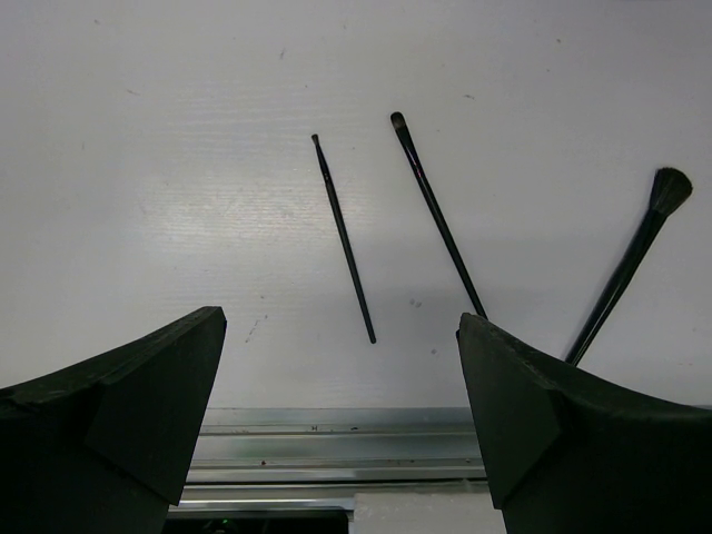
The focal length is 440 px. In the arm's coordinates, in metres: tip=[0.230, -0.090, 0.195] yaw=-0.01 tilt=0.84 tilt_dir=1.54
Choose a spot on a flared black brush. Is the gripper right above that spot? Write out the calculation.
Flared black brush: at (630, 261)
Where the gripper would land: (345, 282)
Offset right in the image ≈ 0.216 m
Offset up in the image ≈ 0.017 m
Image right, in the arm's axes = (cos(yaw), sin(yaw)) = (cos(-0.01), sin(-0.01)) = (1.000, -0.010)
Image up, in the arm's axes = (-sin(yaw), cos(yaw)) = (0.010, 1.000)
Move = offset right × image right + offset up × image up = 0.216 × (1.000, -0.010) + 0.017 × (0.010, 1.000) = (0.216, 0.015) m
Target = tip + move = (0.230, -0.090) + (0.216, 0.015) = (0.446, -0.075) m
Distance to move = √(0.216² + 0.015²) = 0.217 m
Lined up (within 0.02 m)? 0.217 ≥ 0.02, so no
